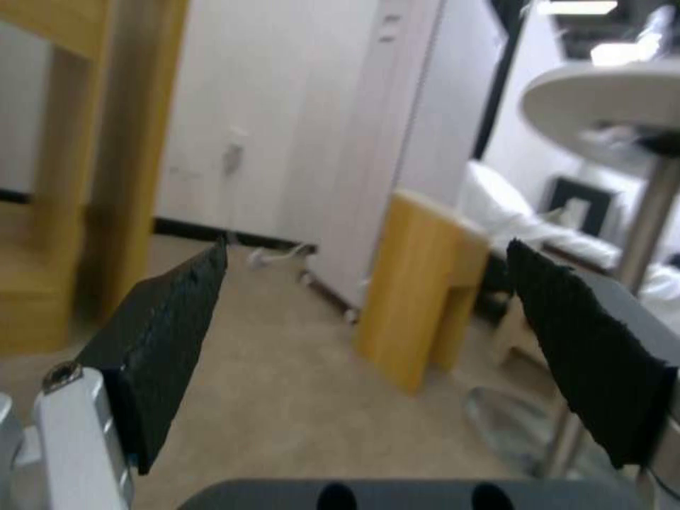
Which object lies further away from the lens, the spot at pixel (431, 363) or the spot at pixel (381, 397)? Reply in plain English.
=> In terms of distance to the camera, between the spot at pixel (431, 363) and the spot at pixel (381, 397) the larger belongs to the spot at pixel (431, 363).
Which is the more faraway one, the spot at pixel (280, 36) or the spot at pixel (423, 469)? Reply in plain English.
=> Of the two, the spot at pixel (280, 36) and the spot at pixel (423, 469), the farther is the spot at pixel (280, 36).
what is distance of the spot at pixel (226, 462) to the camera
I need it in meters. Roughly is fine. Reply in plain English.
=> The distance from the camera to the spot at pixel (226, 462) is 0.6 meters.
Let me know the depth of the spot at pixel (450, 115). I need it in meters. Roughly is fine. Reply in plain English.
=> Along the camera's viewing axis, the spot at pixel (450, 115) is 1.3 meters out.
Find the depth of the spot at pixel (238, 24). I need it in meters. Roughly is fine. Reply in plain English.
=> Measured from the camera, the spot at pixel (238, 24) is 1.3 meters away.
